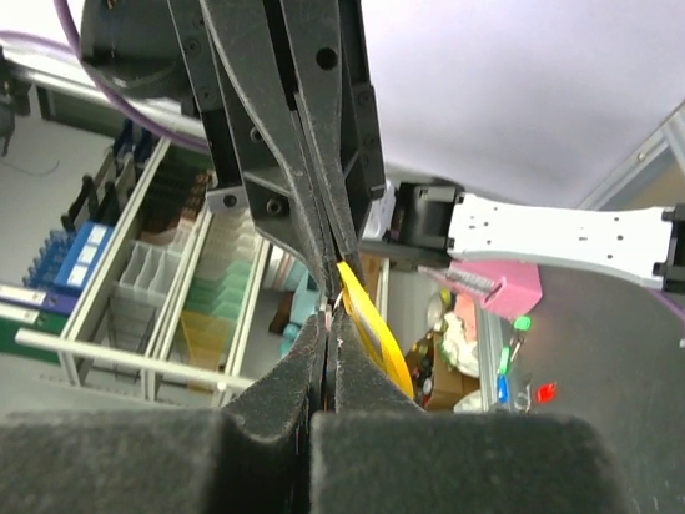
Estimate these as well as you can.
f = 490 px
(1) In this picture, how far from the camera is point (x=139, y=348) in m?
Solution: Approximately 2.045 m
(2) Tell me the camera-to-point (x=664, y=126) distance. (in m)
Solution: Approximately 0.643 m
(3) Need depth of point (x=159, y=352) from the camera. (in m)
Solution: Approximately 1.914 m
